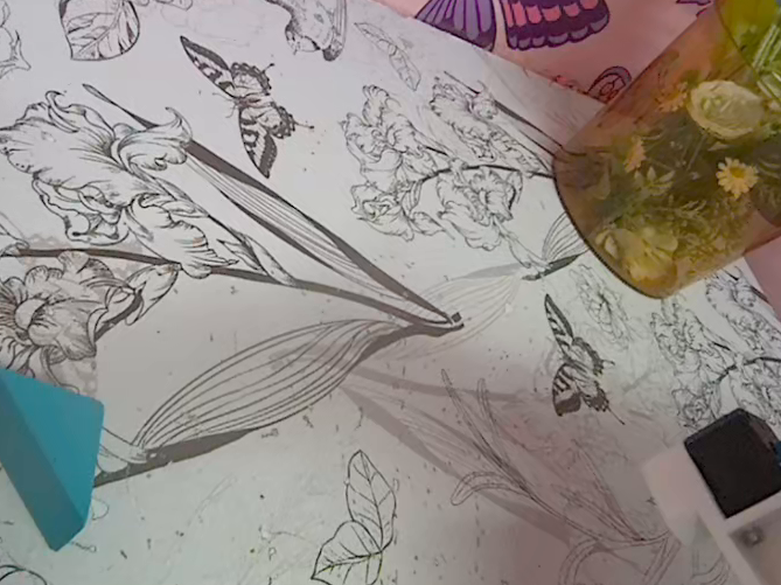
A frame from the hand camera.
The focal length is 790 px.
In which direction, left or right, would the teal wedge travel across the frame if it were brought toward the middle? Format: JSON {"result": "right"}
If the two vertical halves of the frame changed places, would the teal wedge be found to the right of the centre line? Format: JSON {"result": "yes"}
